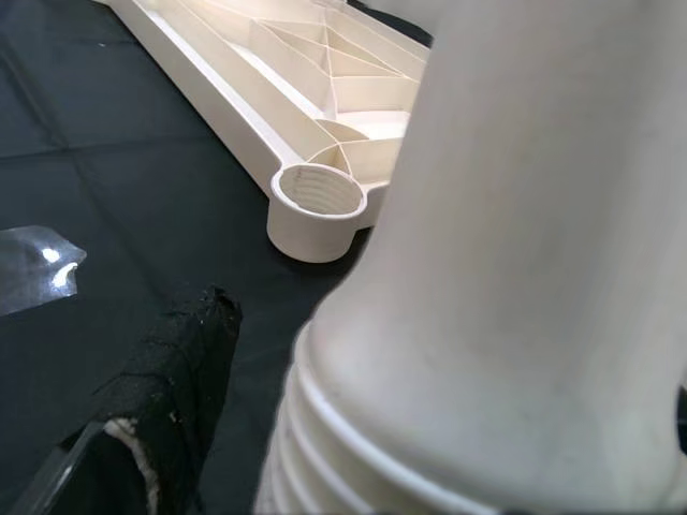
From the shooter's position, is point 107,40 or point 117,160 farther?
point 107,40

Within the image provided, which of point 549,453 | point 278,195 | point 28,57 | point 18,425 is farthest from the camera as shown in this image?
point 28,57

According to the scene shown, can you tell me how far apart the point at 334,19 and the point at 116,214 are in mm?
448

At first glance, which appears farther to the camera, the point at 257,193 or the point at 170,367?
the point at 257,193

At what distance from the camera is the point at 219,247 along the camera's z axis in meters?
0.24

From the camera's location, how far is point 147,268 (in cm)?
21.6

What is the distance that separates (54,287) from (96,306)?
2.2 centimetres

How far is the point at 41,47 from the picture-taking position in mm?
369

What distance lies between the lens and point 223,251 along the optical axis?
0.24m

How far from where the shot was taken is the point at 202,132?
325mm

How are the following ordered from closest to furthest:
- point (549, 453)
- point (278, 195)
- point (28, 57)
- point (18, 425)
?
point (549, 453) < point (18, 425) < point (278, 195) < point (28, 57)

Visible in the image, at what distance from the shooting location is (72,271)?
8.04 inches

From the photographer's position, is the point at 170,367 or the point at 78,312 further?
the point at 78,312

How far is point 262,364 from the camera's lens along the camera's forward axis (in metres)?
0.19

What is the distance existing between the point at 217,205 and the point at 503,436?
9.00 inches

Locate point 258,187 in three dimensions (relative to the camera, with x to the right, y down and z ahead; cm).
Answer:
(-5.8, -4.8, 28.9)

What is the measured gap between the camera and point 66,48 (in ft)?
1.24

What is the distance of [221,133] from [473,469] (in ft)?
1.00

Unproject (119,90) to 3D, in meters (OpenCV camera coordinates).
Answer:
(-0.178, -0.134, 0.345)

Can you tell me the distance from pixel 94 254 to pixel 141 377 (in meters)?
0.18

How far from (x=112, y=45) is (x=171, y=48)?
75 millimetres

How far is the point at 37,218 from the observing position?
224 mm

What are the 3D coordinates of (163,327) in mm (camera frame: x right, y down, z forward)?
(-32, 12, 77)
